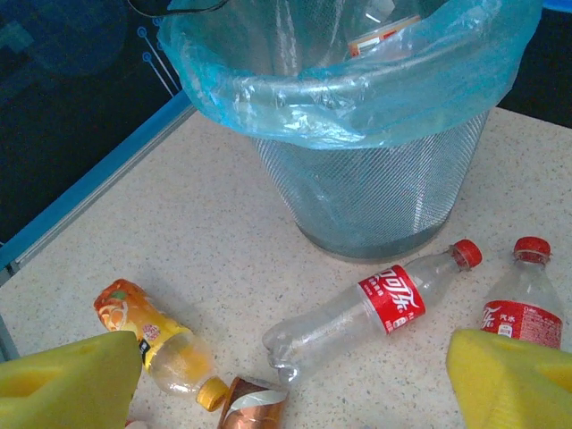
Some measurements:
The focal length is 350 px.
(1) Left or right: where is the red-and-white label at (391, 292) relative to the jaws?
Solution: Right.
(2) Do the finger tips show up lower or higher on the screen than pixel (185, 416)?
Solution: Higher.
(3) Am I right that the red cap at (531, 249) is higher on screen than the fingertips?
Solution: Yes.
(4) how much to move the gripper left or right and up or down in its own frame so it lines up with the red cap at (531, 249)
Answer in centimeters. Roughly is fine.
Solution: 24 centimeters right, then 11 centimeters down.
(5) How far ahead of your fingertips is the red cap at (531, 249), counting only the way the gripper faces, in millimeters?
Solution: 227 millimeters.
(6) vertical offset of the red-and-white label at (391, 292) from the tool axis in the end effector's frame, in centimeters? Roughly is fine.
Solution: 14 centimeters down.
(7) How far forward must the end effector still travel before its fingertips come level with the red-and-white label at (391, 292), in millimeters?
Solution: 204 millimeters.
